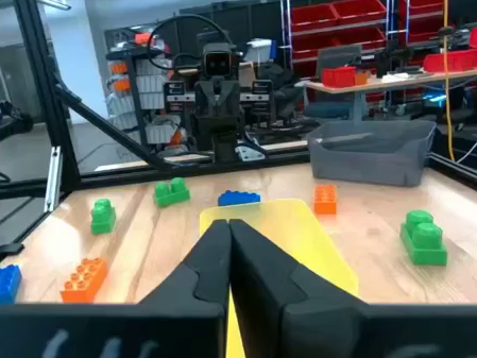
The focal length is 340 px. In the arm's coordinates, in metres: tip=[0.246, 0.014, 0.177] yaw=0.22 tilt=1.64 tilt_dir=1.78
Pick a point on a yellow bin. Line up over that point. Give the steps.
Yellow bin: pixel (282, 219)
Where the gripper would land: below the picture
Error right in the picture ~ 0.078 m
Error up in the picture ~ 0.287 m
Picture right, in the arm's axes = (cos(yaw), sin(yaw)) = (cos(0.22), sin(0.22)) = (0.976, 0.218)
Picture up, in the arm's axes = (-sin(yaw), cos(yaw)) = (-0.218, 0.976)
Move = error right * picture right + error up * picture up = 0.078 * (0.976, 0.218) + 0.287 * (-0.218, 0.976) = (0.014, 0.297) m
New position = tip + move = (0.246, 0.014) + (0.014, 0.297) = (0.260, 0.311) m
Distance to move = sqrt(0.014**2 + 0.297**2) = 0.297 m
Lined up already (within 0.02 m)? 0.297 >= 0.02, so no
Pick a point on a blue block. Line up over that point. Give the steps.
Blue block: pixel (5, 277)
Where the gripper would land: below the picture
Error right in the picture ~ -0.270 m
Error up in the picture ~ 0.272 m
Picture right, in the arm's axes = (cos(yaw), sin(yaw)) = (cos(0.22), sin(0.22)) = (0.976, 0.218)
Picture up, in the arm's axes = (-sin(yaw), cos(yaw)) = (-0.218, 0.976)
Move = error right * picture right + error up * picture up = -0.270 * (0.976, 0.218) + 0.272 * (-0.218, 0.976) = (-0.323, 0.207) m
New position = tip + move = (0.246, 0.014) + (-0.323, 0.207) = (-0.077, 0.221) m
Distance to move = sqrt((-0.323)**2 + 0.207**2) = 0.384 m
Lined up already (within 0.02 m)? 0.384 >= 0.02, so no
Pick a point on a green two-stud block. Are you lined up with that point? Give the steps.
Green two-stud block: pixel (421, 234)
Where the gripper would land: below the picture
Error right in the picture ~ 0.215 m
Error up in the picture ~ 0.234 m
Picture right, in the arm's axes = (cos(yaw), sin(yaw)) = (cos(0.22), sin(0.22)) = (0.976, 0.218)
Picture up, in the arm's axes = (-sin(yaw), cos(yaw)) = (-0.218, 0.976)
Move = error right * picture right + error up * picture up = 0.215 * (0.976, 0.218) + 0.234 * (-0.218, 0.976) = (0.159, 0.275) m
New position = tip + move = (0.246, 0.014) + (0.159, 0.275) = (0.405, 0.289) m
Distance to move = sqrt(0.159**2 + 0.275**2) = 0.318 m
Lined up (within 0.02 m)? 0.318 >= 0.02, so no
